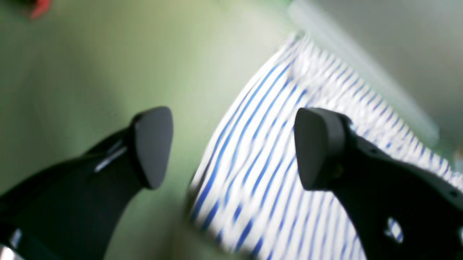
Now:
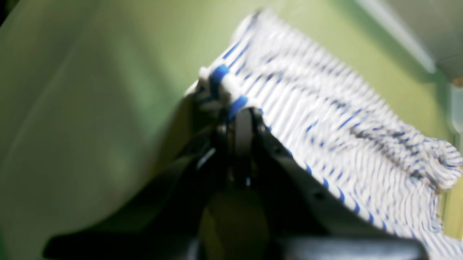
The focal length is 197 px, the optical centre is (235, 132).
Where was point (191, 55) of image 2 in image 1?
[169, 101]
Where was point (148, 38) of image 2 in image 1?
[113, 74]
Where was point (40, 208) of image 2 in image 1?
out of view
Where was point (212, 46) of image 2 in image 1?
[199, 91]
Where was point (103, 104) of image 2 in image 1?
[12, 164]
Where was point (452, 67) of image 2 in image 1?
[452, 136]
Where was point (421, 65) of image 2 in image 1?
[424, 131]
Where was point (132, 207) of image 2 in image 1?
on the gripper
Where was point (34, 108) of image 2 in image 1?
out of view
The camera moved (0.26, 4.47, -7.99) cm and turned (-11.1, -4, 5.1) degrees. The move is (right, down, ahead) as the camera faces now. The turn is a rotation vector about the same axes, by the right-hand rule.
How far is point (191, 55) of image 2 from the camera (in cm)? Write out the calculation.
In image 1: (169, 101)
Lens distortion: small
Without the rotation = (169, 101) rotated by (11.1, 4, -5.1) degrees = (177, 67)
Parallax in x = 177 - 191 = -14 px
Pixels from centre = 177 - 235 = -58 px
Depth = (focal length · move right - pixels from centre · move ahead) / parallax = (197 · 0.26 - (-58) · (-7.99)) / (-14) = (51.22 - 463.42) / (-14) = -412.2 / (-14) = 29.4 cm
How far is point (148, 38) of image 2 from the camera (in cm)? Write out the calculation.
In image 1: (113, 74)
Lens distortion: small
Without the rotation = (113, 74) rotated by (11.1, 4, -5.1) degrees = (117, 44)
Parallax in x = 117 - 148 = -31 px
Pixels from centre = 117 - 235 = -118 px
Depth = (focal length · move right - pixels from centre · move ahead) / parallax = (197 · 0.26 - (-118) · (-7.99)) / (-31) = (51.22 - 942.82) / (-31) = -891.6 / (-31) = 28.8 cm
